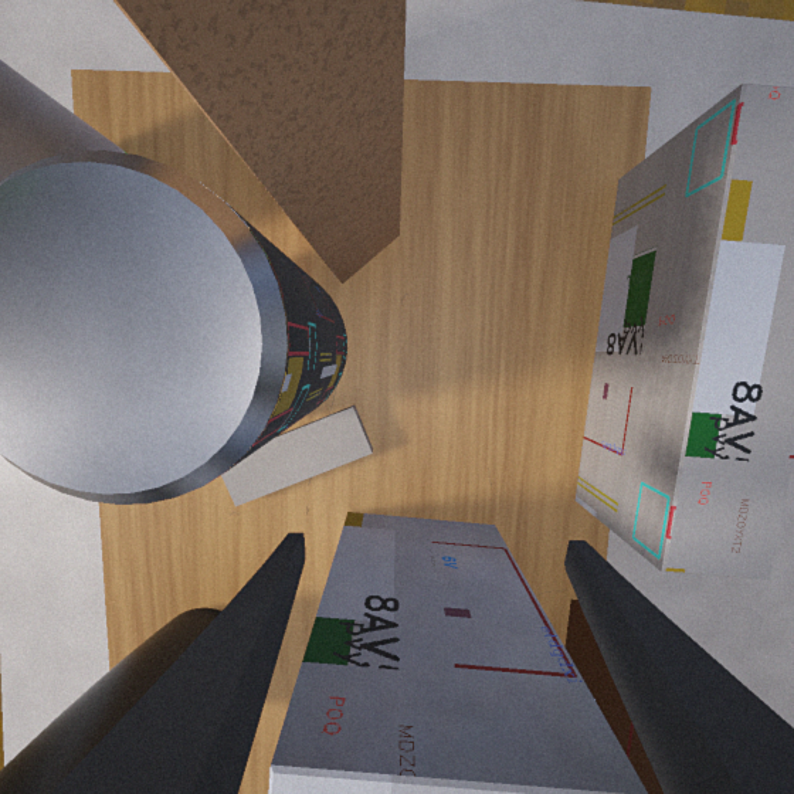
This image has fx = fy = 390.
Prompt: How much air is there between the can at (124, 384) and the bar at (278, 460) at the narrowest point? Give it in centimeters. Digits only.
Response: 0.5

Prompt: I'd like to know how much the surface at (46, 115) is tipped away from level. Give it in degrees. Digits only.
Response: 89

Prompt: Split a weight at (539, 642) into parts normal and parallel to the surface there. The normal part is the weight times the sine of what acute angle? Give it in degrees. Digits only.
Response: 0

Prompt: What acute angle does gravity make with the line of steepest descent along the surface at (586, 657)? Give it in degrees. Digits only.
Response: 0

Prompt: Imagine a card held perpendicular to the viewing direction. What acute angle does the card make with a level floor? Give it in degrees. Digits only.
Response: 7

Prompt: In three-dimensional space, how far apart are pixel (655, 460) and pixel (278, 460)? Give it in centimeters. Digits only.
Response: 15.7

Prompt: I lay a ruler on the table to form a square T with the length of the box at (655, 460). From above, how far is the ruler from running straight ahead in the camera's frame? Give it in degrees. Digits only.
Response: 86

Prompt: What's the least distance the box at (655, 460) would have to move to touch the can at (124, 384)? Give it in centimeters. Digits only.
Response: 11.9

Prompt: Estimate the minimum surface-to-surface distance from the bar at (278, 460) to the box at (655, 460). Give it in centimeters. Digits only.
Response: 10.4

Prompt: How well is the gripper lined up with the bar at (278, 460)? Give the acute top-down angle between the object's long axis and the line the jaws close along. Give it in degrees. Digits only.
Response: 23

